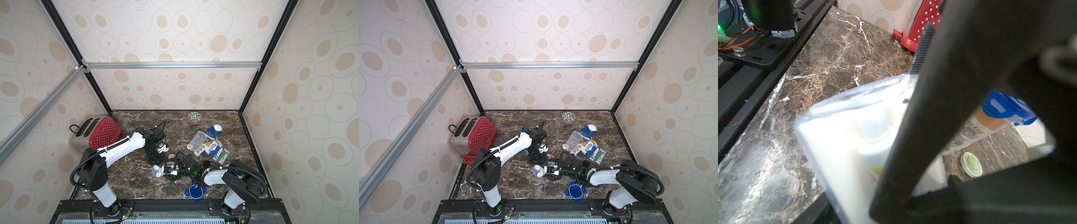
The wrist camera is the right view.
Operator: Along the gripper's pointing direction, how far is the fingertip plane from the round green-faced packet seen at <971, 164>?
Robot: That'd be 12.1 centimeters.
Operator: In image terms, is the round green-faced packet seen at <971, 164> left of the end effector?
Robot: no
